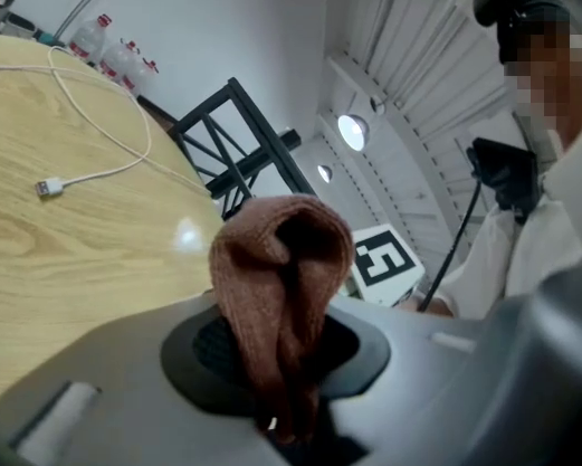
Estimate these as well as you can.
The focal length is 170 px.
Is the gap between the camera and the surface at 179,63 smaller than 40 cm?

No.

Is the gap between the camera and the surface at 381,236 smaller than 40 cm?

Yes.

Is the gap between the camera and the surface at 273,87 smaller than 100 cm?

No.

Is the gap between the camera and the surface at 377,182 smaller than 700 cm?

Yes.

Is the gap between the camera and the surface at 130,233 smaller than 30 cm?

Yes.

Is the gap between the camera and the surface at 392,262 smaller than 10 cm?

No.

